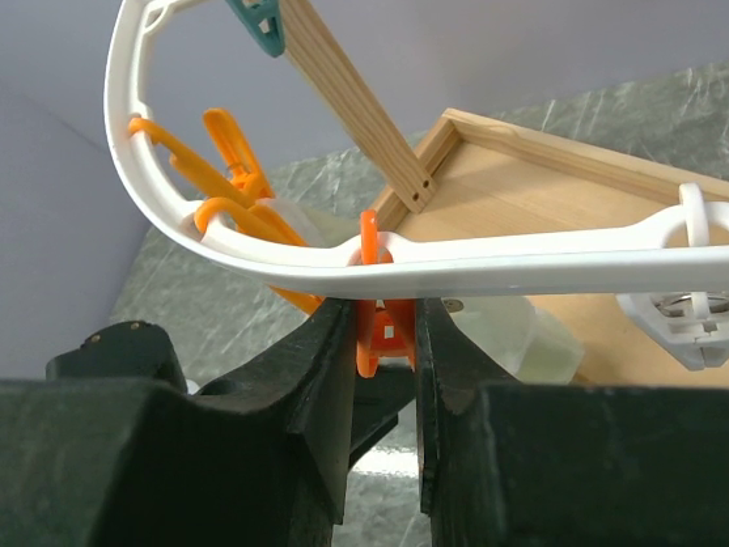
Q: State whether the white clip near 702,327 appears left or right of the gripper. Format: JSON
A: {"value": "right"}
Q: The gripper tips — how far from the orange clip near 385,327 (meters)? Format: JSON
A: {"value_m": 0.011}
